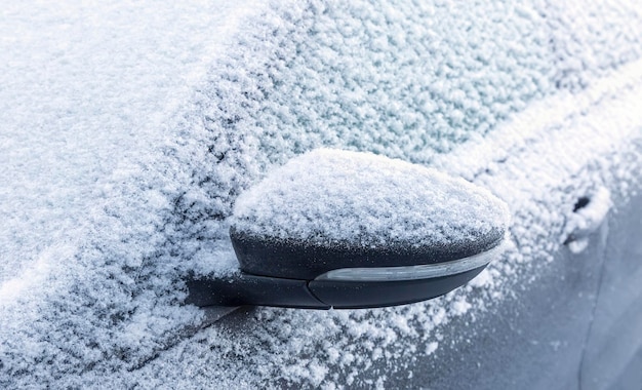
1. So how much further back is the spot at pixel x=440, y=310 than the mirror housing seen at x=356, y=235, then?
18.3 centimetres
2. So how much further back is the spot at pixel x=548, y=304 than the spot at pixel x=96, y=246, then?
22.9 centimetres
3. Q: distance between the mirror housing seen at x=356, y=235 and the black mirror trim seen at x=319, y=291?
5.9 centimetres
